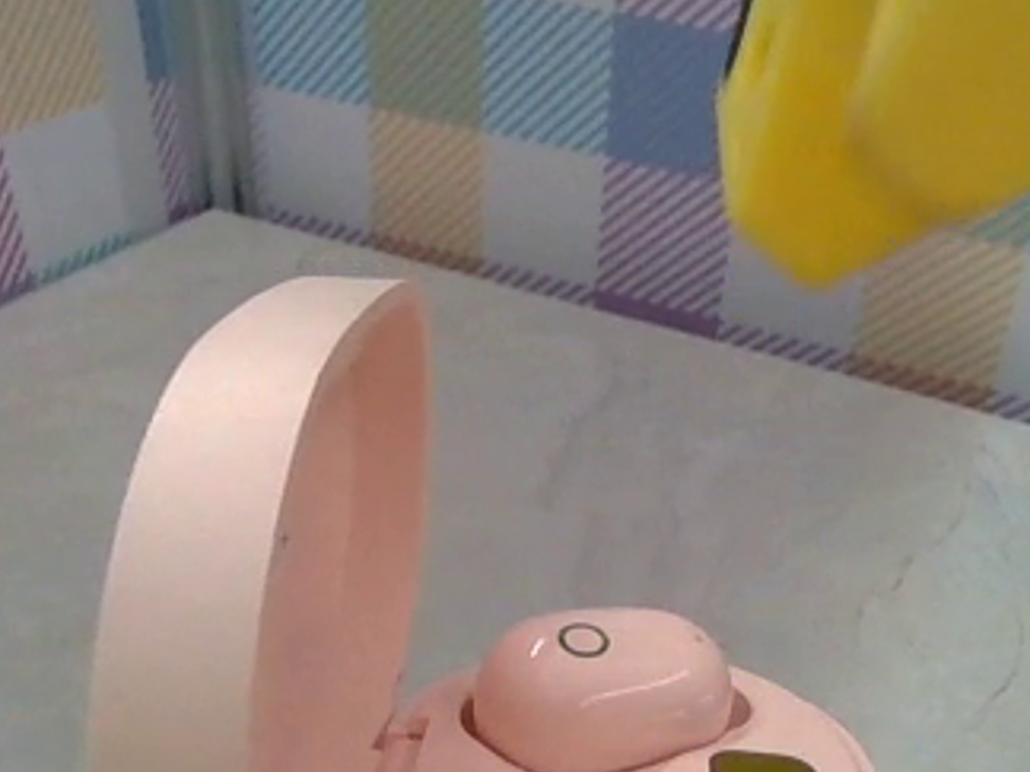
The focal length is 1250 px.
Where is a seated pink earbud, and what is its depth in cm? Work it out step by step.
Location: (589, 690)
Edge pixels: (472, 694), (732, 694)
Apparent size = 732 − 472 = 260 px
Physical size ≈ 2.1 cm
Distance from the camera = focal length × physical size ÷ apparent size = 1250 × 2.1 ÷ 260 = 10.1 cm
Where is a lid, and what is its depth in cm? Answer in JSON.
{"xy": [255, 605], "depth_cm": 5.7}
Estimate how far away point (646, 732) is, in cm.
9.5
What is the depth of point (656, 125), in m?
0.759
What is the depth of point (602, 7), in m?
0.737
